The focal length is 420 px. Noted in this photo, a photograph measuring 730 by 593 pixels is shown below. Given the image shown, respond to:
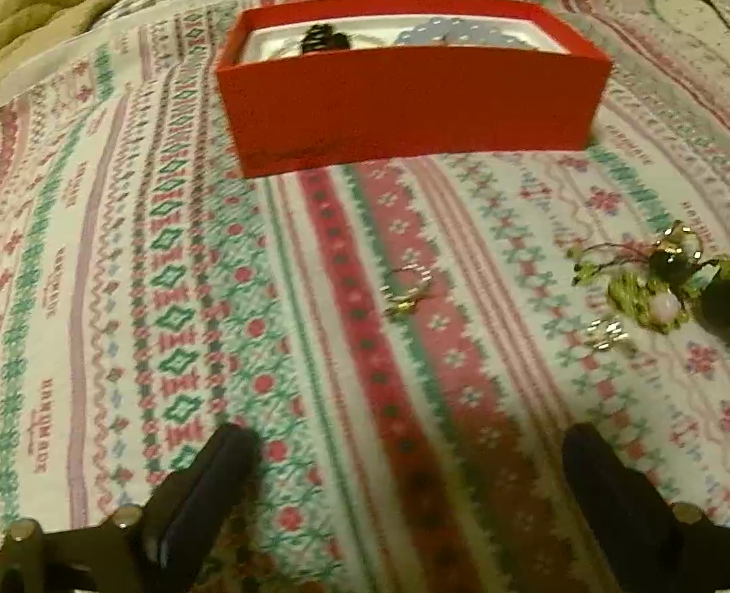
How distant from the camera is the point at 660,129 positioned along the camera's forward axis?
7.80 inches

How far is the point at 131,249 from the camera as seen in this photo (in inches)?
6.36

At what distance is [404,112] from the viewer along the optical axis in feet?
0.553

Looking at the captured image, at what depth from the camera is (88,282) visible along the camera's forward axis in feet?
0.510

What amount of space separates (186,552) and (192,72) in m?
0.303

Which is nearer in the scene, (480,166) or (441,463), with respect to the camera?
(441,463)

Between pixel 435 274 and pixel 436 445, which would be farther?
pixel 435 274

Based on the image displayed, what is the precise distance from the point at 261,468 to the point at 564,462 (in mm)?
87

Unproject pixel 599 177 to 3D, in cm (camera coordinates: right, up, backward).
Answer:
(11.4, 6.1, -17.5)

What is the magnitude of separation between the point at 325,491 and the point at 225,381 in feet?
0.161

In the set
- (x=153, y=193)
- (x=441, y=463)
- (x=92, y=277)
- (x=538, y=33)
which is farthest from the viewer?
(x=538, y=33)

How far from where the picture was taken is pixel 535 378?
0.125 meters

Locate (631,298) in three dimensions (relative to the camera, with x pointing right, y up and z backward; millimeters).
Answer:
(102, 0, -137)

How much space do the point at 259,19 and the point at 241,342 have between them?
18.5cm

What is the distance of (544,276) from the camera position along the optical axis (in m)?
0.146

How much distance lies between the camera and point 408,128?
0.578 feet

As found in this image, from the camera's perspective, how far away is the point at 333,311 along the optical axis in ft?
0.469

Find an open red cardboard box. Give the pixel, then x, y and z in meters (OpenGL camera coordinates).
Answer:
(407, 99), at (0.017, 0.085, -0.164)
